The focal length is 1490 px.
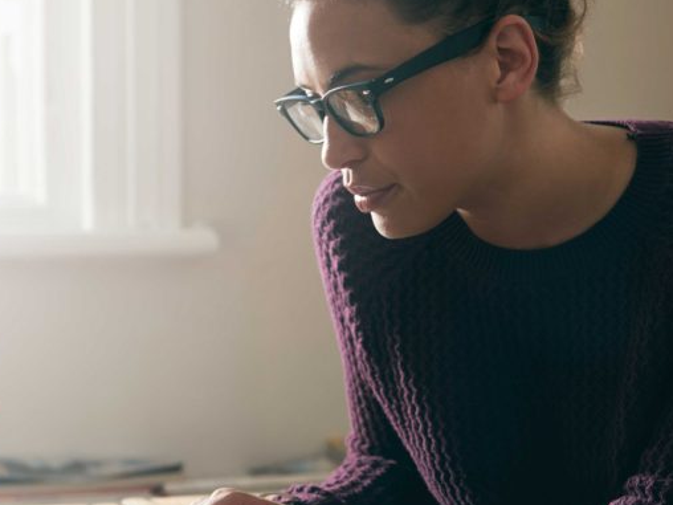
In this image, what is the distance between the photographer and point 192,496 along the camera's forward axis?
2.01 metres

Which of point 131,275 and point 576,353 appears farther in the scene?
point 131,275

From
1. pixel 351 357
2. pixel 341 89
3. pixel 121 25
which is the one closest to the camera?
pixel 341 89

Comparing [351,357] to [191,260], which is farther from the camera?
[191,260]

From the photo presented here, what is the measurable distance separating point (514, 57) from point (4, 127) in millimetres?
1537

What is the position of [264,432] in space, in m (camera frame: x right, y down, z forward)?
(-0.13, 0.32, 2.66)

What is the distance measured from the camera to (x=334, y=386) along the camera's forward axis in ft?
8.84

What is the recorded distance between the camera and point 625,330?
4.04ft

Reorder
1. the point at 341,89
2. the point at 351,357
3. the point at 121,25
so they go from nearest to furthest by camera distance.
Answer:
the point at 341,89 < the point at 351,357 < the point at 121,25

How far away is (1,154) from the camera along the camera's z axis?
2620 millimetres

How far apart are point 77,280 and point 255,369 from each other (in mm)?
352

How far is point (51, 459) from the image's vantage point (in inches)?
97.2

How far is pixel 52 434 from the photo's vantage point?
2.54 meters

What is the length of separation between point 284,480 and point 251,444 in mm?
321

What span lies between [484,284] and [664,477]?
312mm

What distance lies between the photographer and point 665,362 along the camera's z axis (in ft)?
3.94

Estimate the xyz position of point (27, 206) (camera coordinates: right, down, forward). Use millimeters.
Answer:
(-531, -79, 2578)

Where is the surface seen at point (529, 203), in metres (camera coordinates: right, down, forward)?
(0.17, -0.04, 1.31)

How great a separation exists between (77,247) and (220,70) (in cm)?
40

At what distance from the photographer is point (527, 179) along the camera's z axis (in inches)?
51.3

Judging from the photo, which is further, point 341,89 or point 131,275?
point 131,275

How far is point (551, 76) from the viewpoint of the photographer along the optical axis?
133 cm

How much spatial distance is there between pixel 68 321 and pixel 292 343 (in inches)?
15.7
